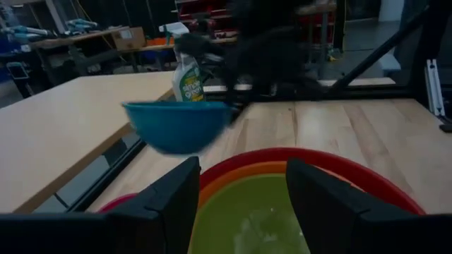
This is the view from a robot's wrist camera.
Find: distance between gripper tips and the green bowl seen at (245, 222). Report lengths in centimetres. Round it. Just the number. 21
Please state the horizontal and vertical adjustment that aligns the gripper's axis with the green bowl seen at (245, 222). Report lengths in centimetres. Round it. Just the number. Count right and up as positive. 1, -16
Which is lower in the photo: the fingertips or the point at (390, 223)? the point at (390, 223)
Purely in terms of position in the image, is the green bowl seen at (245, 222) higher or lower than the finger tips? lower
